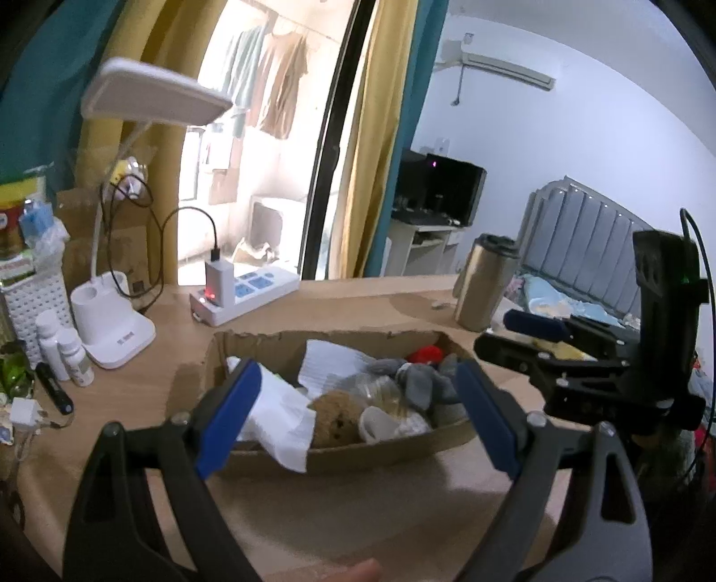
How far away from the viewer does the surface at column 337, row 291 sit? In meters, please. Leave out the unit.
0.515
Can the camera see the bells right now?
no
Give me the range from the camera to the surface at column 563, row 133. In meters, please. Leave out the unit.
1.434
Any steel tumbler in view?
yes
